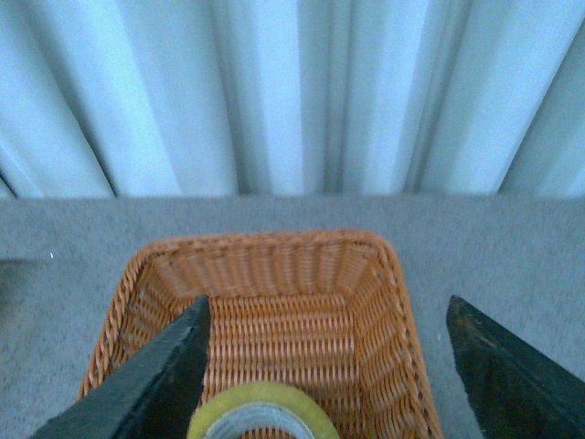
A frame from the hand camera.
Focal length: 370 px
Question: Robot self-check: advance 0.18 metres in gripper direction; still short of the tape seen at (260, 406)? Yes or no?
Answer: no

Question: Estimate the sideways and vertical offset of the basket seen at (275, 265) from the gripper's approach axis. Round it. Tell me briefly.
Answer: Shift 0.03 metres left and 0.14 metres down.

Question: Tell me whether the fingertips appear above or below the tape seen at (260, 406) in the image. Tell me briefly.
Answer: In the image, the fingertips are above the tape seen at (260, 406).

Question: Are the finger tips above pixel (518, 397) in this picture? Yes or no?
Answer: Yes.

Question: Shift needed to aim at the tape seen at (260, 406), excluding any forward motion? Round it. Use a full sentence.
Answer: The horizontal and vertical correction to target the tape seen at (260, 406) is 0.03 metres left and 0.16 metres down.

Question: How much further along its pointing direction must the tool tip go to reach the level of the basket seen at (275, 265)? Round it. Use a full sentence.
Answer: The basket seen at (275, 265) lies ahead of the gripper tips, along the gripper axis, by 0.21 metres.

